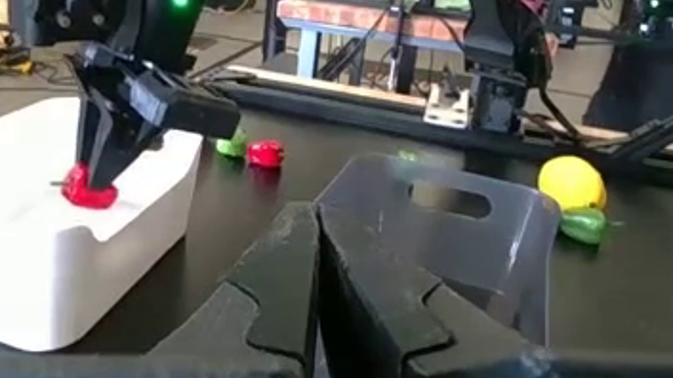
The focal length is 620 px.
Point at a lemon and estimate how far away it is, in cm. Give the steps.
Pixel: (569, 180)
Edge pixels: (571, 157), (571, 209)
Size in pixels = 209 - 157 = 52 px
True size ≈ 4.8 cm
Depth = focal length × true size / size in pixels = 620 × 4.8 / 52 = 57.2 cm
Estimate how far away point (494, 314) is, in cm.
41.1
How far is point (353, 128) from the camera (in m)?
0.743
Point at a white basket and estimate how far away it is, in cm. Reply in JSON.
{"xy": [18, 264], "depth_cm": 31.5}
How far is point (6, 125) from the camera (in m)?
0.450
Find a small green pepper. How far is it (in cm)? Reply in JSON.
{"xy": [586, 224], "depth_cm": 51.6}
